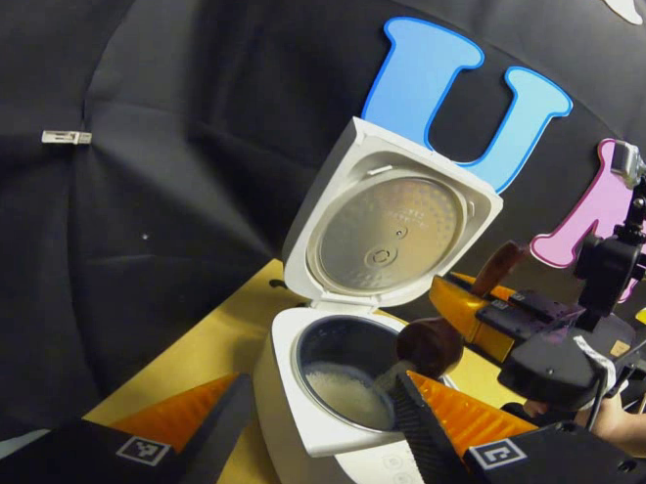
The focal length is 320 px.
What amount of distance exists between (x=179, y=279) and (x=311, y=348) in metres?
0.47

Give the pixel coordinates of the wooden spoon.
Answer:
(430,344)

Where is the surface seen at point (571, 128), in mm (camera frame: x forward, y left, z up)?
(369, -416, 215)

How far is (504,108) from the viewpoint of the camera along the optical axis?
0.40 meters

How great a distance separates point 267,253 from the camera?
2.508 feet

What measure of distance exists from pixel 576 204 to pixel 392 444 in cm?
53.3

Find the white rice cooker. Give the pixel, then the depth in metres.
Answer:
(327, 447), 0.210 metres

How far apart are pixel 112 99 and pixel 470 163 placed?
0.65 m

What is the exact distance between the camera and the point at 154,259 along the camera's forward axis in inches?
25.92

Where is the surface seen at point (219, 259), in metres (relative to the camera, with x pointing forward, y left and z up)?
(0.740, 0.254, -0.049)

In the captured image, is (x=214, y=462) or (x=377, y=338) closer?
(x=214, y=462)

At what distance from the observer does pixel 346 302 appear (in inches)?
16.45

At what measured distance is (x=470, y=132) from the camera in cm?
43.7

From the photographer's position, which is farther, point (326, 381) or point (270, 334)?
point (326, 381)

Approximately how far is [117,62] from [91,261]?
1.512 feet

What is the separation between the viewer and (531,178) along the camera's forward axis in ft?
1.44

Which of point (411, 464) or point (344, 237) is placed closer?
point (411, 464)

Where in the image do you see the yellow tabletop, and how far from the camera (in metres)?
[170, 369], 0.372 metres

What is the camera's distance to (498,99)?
1.289ft

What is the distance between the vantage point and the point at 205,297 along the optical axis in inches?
31.02
